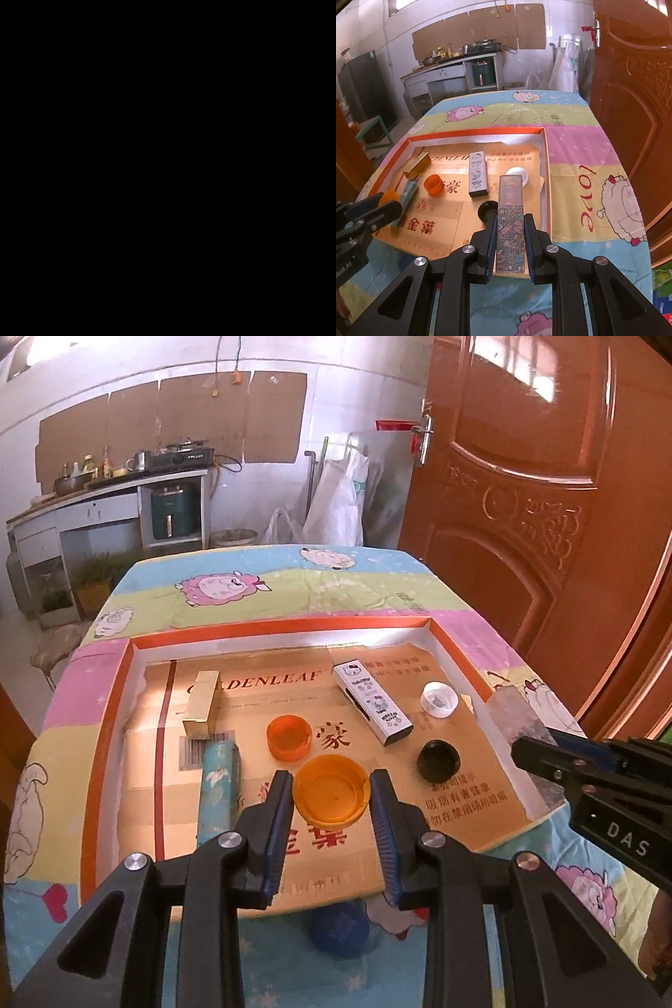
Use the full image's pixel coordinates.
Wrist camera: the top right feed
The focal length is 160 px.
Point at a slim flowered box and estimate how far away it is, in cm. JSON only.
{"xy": [510, 225], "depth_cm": 11.2}
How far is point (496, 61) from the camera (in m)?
1.250
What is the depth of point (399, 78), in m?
1.710
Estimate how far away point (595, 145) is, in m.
0.279
